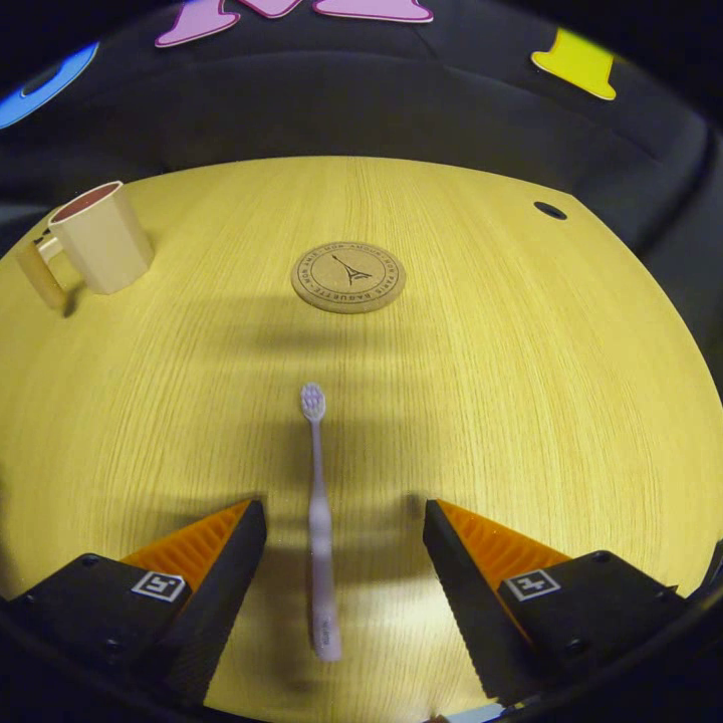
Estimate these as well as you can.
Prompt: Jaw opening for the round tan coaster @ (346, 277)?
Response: 4 in

